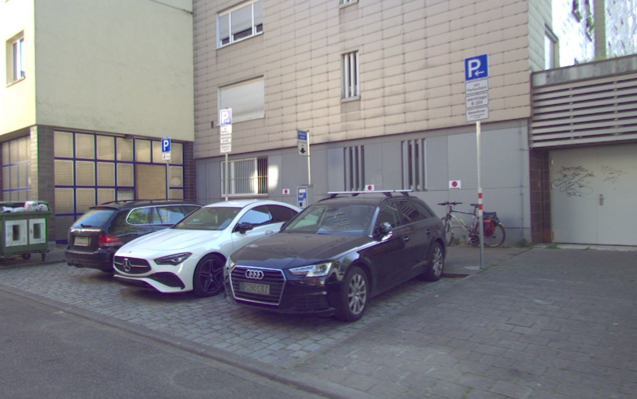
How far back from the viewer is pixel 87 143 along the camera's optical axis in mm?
14952

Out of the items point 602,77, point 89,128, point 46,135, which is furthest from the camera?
point 89,128

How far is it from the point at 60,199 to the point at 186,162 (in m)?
5.03

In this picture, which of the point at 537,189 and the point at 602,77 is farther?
the point at 537,189

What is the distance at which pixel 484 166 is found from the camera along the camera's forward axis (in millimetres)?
11741

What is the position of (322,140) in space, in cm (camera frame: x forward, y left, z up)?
(1444, -10, 176)

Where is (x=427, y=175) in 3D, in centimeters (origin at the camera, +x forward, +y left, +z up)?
(1267, -285, 61)

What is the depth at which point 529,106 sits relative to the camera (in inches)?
436

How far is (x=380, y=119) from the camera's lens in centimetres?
1328

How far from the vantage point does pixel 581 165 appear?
1147 cm

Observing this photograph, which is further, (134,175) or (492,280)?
(134,175)

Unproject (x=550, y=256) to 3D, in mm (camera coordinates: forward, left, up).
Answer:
(9728, -4557, -1095)

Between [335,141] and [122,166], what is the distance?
25.0 feet

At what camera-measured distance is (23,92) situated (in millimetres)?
13812

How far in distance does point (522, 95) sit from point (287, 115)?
704 cm

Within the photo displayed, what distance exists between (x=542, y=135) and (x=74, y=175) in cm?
1344

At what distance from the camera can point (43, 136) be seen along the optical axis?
44.6 feet

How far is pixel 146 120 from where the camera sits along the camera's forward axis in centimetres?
1644

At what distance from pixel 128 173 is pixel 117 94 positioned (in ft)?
8.71

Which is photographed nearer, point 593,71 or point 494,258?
point 494,258

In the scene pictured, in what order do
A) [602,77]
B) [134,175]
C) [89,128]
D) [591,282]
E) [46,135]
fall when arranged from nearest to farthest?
[591,282], [602,77], [46,135], [89,128], [134,175]

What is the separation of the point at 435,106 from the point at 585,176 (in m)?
3.74

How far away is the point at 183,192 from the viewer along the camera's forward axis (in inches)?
713
